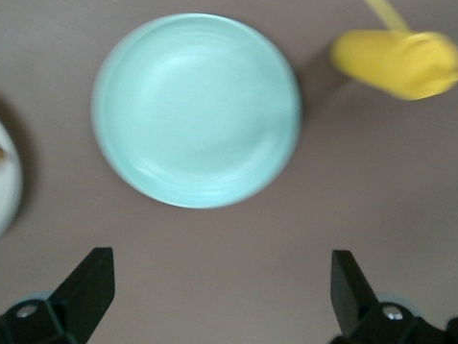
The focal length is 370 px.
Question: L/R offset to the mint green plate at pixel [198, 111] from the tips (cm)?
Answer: 4.2 centimeters left

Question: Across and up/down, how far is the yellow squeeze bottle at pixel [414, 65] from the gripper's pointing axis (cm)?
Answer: 12.1 centimeters right / 8.7 centimeters up

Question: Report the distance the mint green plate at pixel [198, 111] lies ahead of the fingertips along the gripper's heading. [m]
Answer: about 0.231 meters

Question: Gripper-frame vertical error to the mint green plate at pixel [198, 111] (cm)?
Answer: 4.5 centimeters up

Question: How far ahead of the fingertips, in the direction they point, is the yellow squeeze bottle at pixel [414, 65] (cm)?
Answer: about 9.3 centimeters

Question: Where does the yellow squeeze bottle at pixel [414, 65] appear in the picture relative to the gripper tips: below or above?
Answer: above

